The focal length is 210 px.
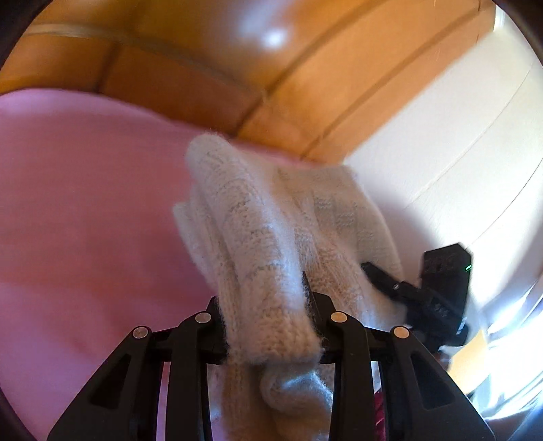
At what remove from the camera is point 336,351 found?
0.07 meters

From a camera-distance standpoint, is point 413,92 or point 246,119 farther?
point 413,92

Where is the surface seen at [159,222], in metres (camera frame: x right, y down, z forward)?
(-0.129, 0.002, 0.219)

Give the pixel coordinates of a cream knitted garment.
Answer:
(271,238)

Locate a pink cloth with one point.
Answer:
(84, 221)

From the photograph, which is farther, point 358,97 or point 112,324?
point 358,97

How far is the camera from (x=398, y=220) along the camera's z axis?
3.113 ft

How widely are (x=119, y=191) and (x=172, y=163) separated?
107mm

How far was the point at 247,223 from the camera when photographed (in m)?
0.09

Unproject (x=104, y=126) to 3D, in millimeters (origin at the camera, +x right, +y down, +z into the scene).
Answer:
(-262, -151, 226)

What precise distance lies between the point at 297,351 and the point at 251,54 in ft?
1.55

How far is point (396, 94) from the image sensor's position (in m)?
0.64

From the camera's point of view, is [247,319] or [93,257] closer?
[247,319]

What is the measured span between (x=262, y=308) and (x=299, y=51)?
50.3cm

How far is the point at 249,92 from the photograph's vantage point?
1.399ft

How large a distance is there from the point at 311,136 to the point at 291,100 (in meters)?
0.21

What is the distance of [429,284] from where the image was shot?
16.8 centimetres

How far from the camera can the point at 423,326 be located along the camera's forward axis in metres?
0.12

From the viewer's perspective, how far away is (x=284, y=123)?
574 millimetres
